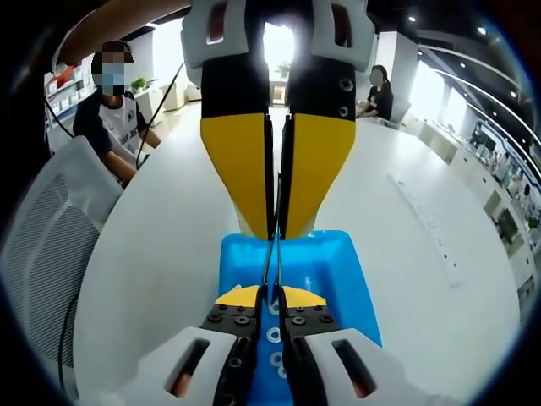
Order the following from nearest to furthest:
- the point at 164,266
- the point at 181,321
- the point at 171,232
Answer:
1. the point at 181,321
2. the point at 164,266
3. the point at 171,232

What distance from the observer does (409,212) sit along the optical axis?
27.0 cm

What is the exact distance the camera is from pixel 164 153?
14.19 inches

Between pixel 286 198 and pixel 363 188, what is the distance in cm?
29.8

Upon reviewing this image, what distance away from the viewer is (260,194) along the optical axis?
6.0 centimetres

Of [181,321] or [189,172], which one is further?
[189,172]

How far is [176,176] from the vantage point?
29.7cm

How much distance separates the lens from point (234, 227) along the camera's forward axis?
0.742 ft

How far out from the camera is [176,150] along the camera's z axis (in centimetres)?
37.0

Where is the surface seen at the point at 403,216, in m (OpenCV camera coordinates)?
(0.237, 0.018, 0.260)

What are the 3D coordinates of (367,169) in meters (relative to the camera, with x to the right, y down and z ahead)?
(0.215, -0.085, 0.359)

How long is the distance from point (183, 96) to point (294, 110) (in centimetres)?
465.5

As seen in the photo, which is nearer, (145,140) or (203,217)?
(203,217)

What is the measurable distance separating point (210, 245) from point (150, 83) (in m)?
4.567

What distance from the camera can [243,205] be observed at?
62 millimetres

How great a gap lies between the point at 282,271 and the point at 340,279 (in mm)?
62

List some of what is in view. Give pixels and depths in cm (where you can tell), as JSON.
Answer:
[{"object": "grey mesh chair", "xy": [51, 245]}, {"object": "container", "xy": [338, 271], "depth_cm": 16.6}]

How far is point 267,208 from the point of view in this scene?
64 mm
